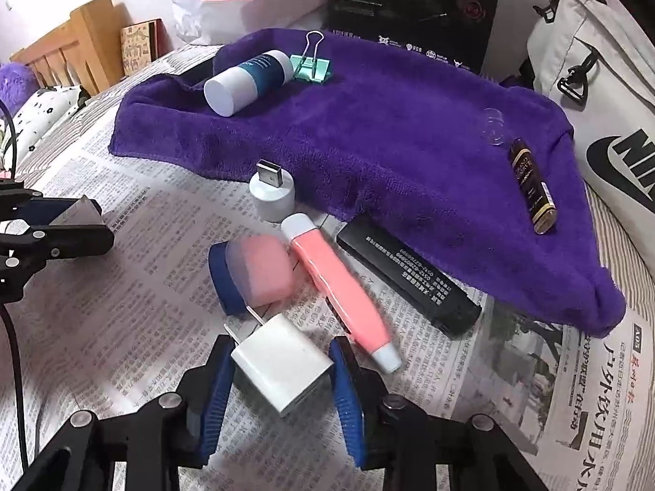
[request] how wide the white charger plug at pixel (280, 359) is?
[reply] 3.0 centimeters.
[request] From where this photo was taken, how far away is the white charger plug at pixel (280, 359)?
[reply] 10.2 centimeters.
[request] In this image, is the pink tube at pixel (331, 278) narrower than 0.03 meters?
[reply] Yes.
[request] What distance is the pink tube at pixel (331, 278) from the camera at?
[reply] 13.2 centimeters.
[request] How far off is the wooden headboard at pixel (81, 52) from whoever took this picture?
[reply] 58.2 centimeters.
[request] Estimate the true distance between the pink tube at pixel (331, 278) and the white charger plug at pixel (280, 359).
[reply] 4.6 centimeters.
